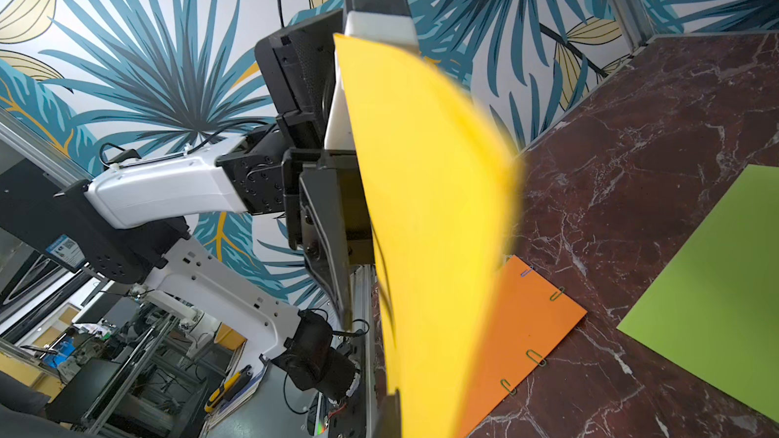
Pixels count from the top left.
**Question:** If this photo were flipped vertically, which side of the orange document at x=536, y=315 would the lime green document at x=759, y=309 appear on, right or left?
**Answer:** Right

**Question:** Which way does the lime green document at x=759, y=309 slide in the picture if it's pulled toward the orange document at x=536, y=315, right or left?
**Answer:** Left

